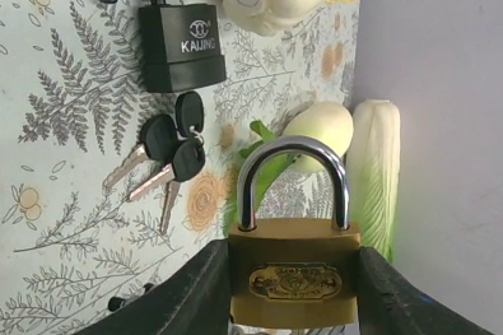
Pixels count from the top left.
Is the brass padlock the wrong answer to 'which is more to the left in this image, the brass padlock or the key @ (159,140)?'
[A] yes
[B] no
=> A
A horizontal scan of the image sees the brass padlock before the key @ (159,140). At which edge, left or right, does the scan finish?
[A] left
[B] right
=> A
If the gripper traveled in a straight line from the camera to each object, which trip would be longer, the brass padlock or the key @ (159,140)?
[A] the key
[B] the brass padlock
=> A
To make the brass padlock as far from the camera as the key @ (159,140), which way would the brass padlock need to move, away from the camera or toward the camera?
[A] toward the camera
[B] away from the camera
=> B
